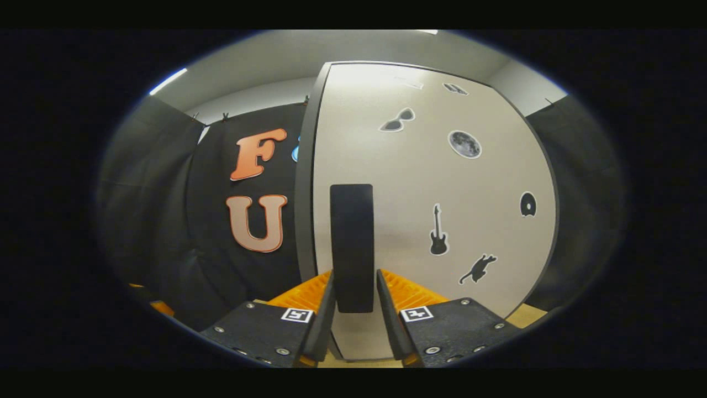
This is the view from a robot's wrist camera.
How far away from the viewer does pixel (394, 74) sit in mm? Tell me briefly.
The estimated depth of pixel (394, 74) from the camera is 199mm.
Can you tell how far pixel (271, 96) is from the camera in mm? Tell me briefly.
Along the camera's viewing axis, pixel (271, 96) is 1078mm out.
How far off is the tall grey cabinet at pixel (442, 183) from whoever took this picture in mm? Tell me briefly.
From the lens, the tall grey cabinet at pixel (442, 183) is about 162mm away.
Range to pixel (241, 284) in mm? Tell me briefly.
Pixel (241, 284) has a depth from the camera of 681mm.
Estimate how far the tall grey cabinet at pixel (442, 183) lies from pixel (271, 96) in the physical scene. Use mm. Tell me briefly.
As the crow flies, pixel (271, 96) to the tall grey cabinet at pixel (442, 183) is 1546mm.
